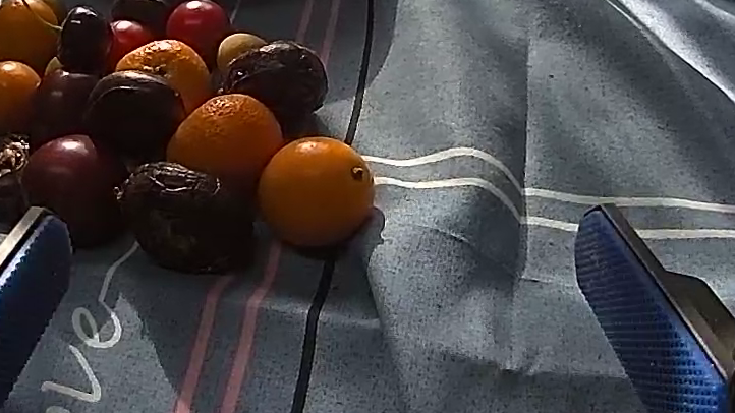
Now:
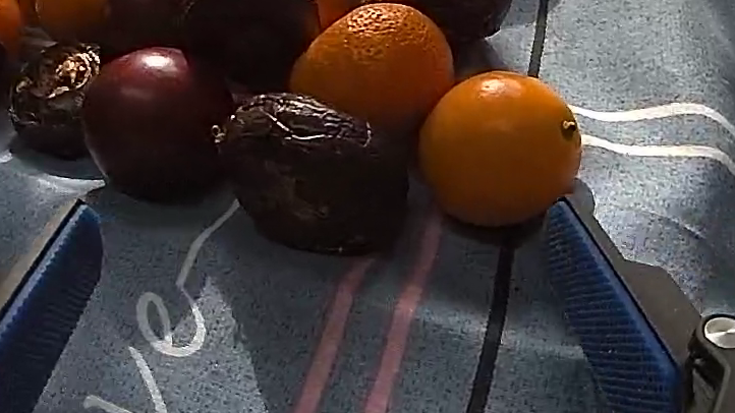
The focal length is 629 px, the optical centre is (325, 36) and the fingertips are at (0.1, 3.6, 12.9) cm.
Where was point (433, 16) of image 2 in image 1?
[265, 101]
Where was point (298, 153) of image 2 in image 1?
[171, 201]
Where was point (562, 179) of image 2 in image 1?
[359, 209]
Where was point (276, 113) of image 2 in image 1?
[154, 175]
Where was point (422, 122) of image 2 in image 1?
[259, 176]
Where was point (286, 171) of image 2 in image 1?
[165, 216]
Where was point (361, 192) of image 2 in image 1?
[217, 226]
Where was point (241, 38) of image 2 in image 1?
[130, 126]
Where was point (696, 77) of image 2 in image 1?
[469, 128]
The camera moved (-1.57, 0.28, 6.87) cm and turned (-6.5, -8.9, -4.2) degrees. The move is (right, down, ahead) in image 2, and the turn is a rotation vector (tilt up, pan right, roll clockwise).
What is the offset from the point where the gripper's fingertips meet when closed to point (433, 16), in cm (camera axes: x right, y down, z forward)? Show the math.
Match in image 1: (265, 101)
Lens distortion: small
Corrected for the turn = (265, 101) rotated by (6.5, 8.9, 4.2) degrees = (361, 28)
Parallax in x = 361 - 433 = -72 px
Pixels from centre = 361 - 325 = 36 px
Depth = (focal length * move right - pixels from centre * move ahead) / parallax = (629 * (-1.57) - 36 * 6.87) / (-72) = (-987.53 - 247.32) / (-72) = -1234.85 / (-72) = 17.2 cm
Right of the camera = (x - centre x) * depth / focal length = (433 - 325) * 17.2 / 629 = 3.0 cm
Down from the camera = (y - centre y) * depth / focal length = (16 - 36) * 17.2 / 629 = -0.5 cm
Offset = (right, down, depth) - fingertips = (3.0, -0.5, 17.2) - (0.1, 3.6, 12.9) = (2.9, -4.1, 4.3) cm
Is that point where the fingertips would close? no
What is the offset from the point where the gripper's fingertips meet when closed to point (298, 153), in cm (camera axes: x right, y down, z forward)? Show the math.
Match in image 1: (171, 201)
Lens distortion: too large to triangulate
Depth by eye ~ 13.3 cm
Right of the camera = (x - centre x) * depth / focal length = (298 - 325) * 13.3 / 629 = -0.6 cm
Down from the camera = (y - centre y) * depth / focal length = (153 - 36) * 13.3 / 629 = 2.5 cm
Offset = (right, down, depth) - fingertips = (-0.6, 2.5, 13.3) - (0.1, 3.6, 12.9) = (-0.7, -1.1, 0.4) cm
Is that point where the fingertips would close? maybe
